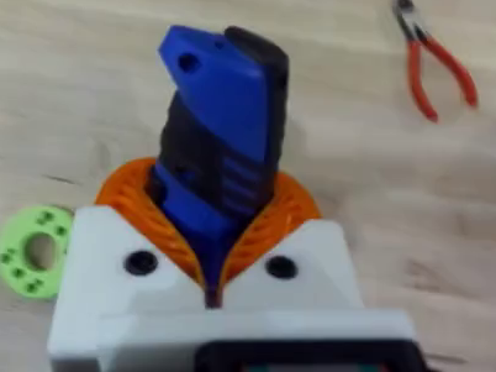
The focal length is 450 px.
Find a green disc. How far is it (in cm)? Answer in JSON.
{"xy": [42, 221], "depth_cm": 44.9}
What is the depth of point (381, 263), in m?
0.447
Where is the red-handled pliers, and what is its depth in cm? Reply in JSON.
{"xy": [418, 37], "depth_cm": 47.0}
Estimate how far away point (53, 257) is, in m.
0.456
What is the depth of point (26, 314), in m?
0.452
